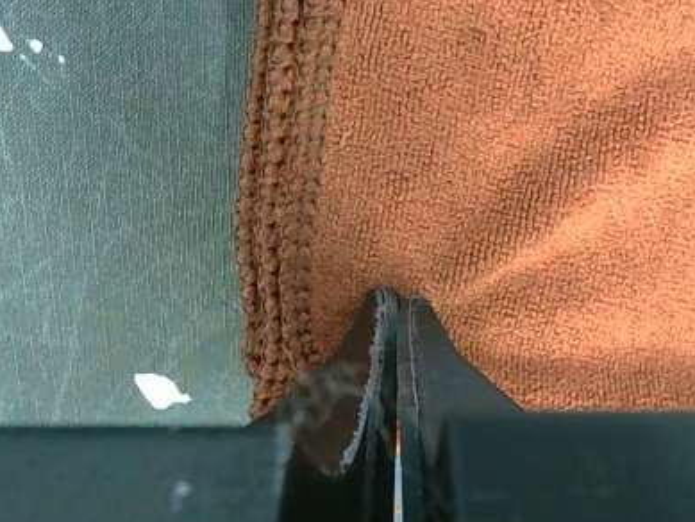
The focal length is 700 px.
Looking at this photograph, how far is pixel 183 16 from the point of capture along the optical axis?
13.4cm

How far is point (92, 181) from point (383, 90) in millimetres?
60

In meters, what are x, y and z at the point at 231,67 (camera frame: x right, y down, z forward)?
(-0.022, -0.038, 0.137)

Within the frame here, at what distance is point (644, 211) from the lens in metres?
0.142

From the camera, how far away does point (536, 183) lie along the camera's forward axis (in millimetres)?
139

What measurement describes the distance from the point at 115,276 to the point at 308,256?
40 mm

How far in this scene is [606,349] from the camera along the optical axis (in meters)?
0.155

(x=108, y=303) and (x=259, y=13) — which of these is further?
(x=108, y=303)

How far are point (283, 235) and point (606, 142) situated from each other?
6.8 cm

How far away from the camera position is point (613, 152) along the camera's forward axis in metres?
0.137

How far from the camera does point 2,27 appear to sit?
0.432ft

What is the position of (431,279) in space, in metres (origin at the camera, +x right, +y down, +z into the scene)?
(0.018, 0.004, 0.147)

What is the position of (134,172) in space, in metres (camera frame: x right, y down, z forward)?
(-0.042, -0.018, 0.143)

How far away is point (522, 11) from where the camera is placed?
5.15 inches

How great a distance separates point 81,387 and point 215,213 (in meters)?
0.048

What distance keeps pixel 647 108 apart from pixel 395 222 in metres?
0.056

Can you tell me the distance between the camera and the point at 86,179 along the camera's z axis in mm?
142

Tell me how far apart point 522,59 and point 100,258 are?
0.308 feet

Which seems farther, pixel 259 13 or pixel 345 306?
pixel 345 306

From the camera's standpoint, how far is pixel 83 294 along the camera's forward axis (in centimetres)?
15.0
